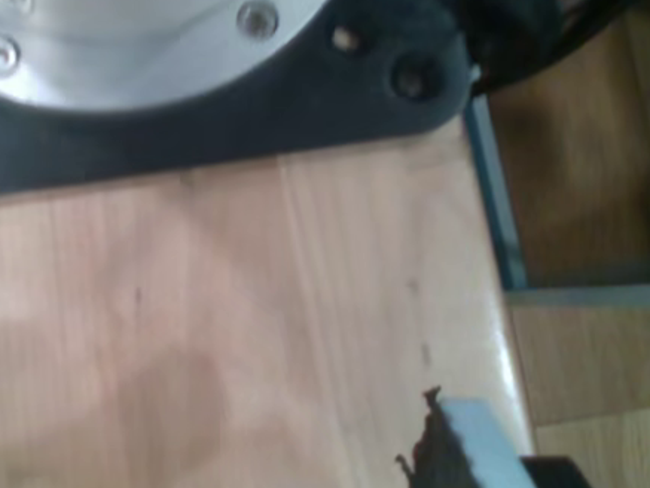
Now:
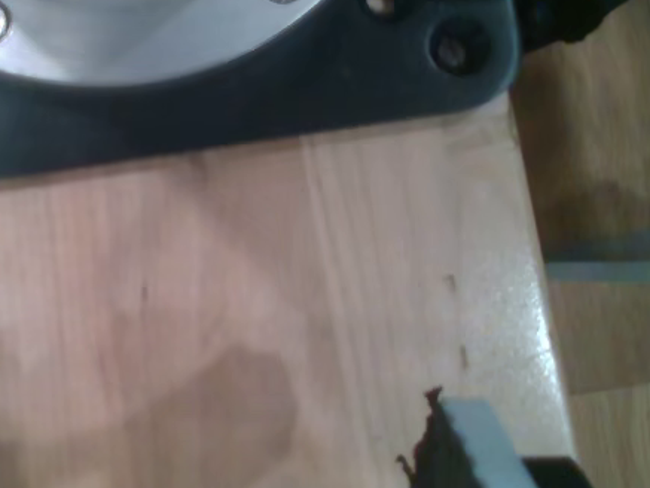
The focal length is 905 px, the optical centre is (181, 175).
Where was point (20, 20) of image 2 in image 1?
[28, 55]
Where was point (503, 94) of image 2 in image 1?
[456, 118]
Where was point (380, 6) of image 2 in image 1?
[345, 42]
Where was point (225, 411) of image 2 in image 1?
[211, 404]
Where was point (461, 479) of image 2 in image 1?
on the gripper
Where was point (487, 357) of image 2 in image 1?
[446, 354]
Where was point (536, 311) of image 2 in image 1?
[490, 313]
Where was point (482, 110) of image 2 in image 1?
[438, 133]
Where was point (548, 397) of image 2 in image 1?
[502, 391]
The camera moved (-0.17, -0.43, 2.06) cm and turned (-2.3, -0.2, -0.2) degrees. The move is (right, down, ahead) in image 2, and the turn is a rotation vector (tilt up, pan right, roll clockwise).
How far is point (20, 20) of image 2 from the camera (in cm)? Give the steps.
In image 1: (28, 55)
Lens distortion: small
Corrected for the turn = (28, 55) rotated by (2.3, 0.2, 0.2) degrees = (31, 17)
Disparity in x = 31 - 20 = 11 px
Pixels from centre = 31 - 181 = -150 px
Depth = (focal length · move right - pixels from centre · move ahead) / disparity = (905 · (-0.17) - (-150) · 2.06) / 11 = (-153.85 - (-309)) / 11 = 155.15 / 11 = 14.1 cm
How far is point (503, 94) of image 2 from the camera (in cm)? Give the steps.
In image 1: (456, 118)
Lens distortion: small
Corrected for the turn = (456, 118) rotated by (2.3, 0.2, 0.2) degrees = (461, 82)
Disparity in x = 461 - 503 = -42 px
Pixels from centre = 461 - 181 = 280 px
Depth = (focal length · move right - pixels from centre · move ahead) / disparity = (905 · (-0.17) - 280 · 2.06) / (-42) = (-153.85 - 576.8) / (-42) = -730.65 / (-42) = 17.4 cm
